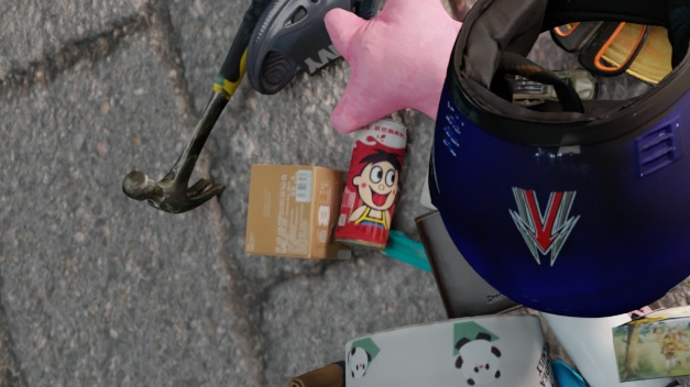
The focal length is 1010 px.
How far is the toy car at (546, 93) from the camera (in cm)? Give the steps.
Endpoints: (513, 92), (595, 82)
Physical size ≈ 8.3 cm
Apparent size = sqrt((595 - 513)^2 + (92 - 82)^2) = 83 px
Distance from the camera = focal length * physical size / apparent size = 1010 * 8.3 / 83 = 101.0 cm
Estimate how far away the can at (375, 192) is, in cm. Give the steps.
Endpoints: (384, 118), (361, 246)
Physical size ≈ 13.4 cm
Apparent size = sqrt((384 - 361)^2 + (246 - 118)^2) = 130 px
Distance from the camera = focal length * physical size / apparent size = 1010 * 13.4 / 130 = 104.1 cm
